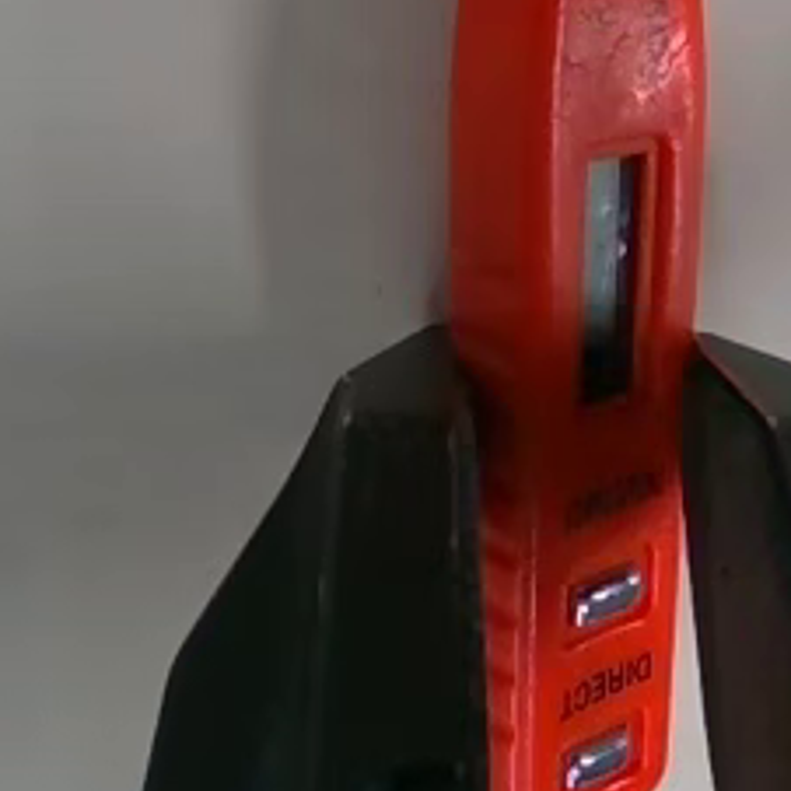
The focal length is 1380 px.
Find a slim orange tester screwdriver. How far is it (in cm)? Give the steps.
Location: (575, 134)
Opposite edges: (448, 157), (700, 163)
Span in the image = √((700 − 448)² + (163 − 157)²) = 252 px
Physical span ≈ 1.6 cm
Distance = focal length × physical span ÷ span in the image = 1380 × 1.6 ÷ 252 = 8.8 cm
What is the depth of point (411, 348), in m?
0.092
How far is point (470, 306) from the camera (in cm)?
9.0
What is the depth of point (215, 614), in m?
0.069
